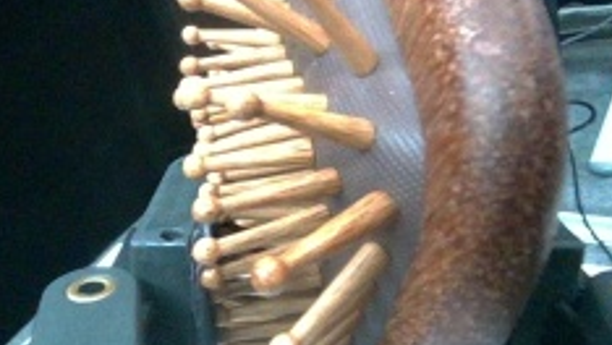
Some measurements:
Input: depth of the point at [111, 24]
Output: 1356 millimetres
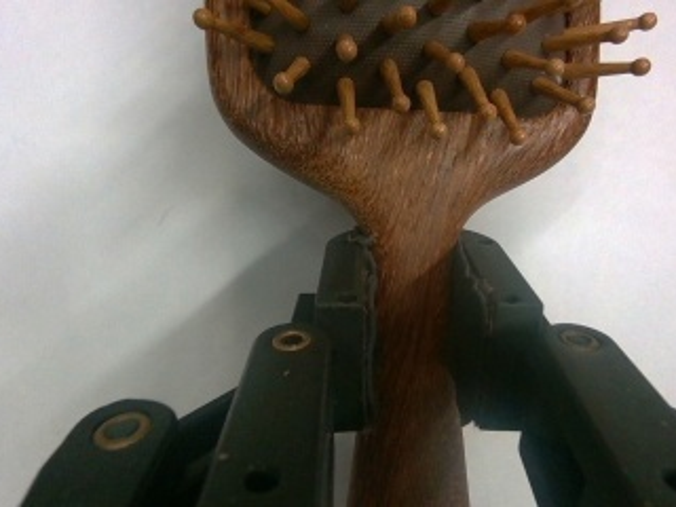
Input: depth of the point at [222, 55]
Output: 88 millimetres
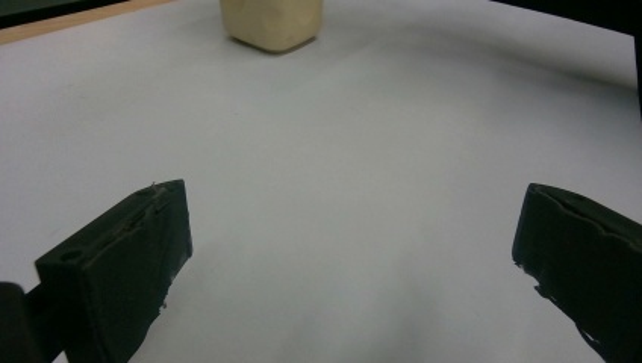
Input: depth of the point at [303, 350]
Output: 132 millimetres
